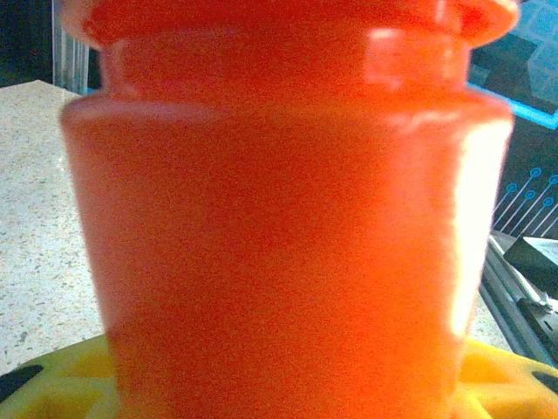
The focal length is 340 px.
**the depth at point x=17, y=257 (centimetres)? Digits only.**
25.7

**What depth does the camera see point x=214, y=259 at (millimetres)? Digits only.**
46

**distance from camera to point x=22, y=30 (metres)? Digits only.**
0.482

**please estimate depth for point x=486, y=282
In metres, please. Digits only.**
0.491

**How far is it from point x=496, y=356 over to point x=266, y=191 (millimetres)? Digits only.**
59

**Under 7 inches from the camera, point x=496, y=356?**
yep

